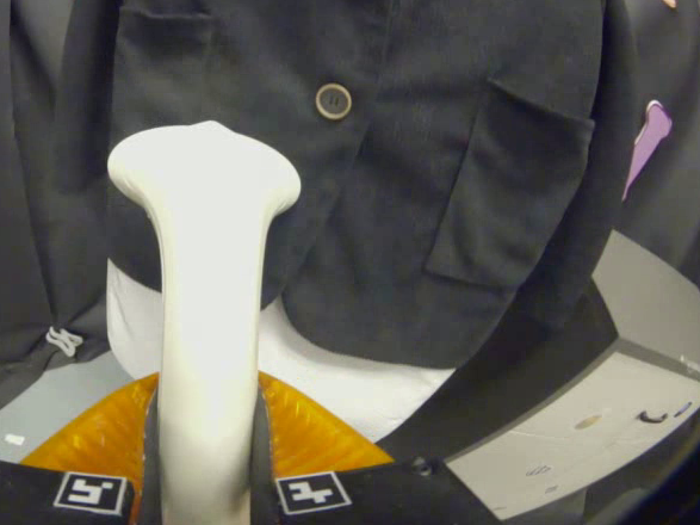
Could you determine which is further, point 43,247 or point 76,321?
point 76,321

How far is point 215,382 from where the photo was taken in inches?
4.20

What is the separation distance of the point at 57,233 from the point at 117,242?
848mm

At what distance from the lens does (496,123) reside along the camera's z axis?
0.217 m

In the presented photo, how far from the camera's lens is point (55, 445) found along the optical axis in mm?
68

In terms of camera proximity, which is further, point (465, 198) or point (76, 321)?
point (76, 321)

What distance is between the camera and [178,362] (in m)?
0.108

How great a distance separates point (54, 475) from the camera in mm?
52

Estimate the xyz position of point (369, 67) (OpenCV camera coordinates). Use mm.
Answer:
(21, -133, 208)

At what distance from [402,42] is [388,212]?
12.5 cm

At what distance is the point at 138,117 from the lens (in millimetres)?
228

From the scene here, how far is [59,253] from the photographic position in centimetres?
88.8

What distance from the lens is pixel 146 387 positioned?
114mm

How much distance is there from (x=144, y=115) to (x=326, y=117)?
13.3 cm

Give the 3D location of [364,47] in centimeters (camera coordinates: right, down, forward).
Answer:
(2.0, -14.7, 20.2)

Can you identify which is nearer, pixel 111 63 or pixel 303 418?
pixel 303 418

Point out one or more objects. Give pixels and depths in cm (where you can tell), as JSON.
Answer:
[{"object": "grey-white cabinet", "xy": [582, 420]}, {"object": "white garment steamer", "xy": [209, 289], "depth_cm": 11.9}, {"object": "dark buttoned jacket", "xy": [394, 97], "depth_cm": 21.7}]

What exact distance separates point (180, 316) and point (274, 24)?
8.27 inches
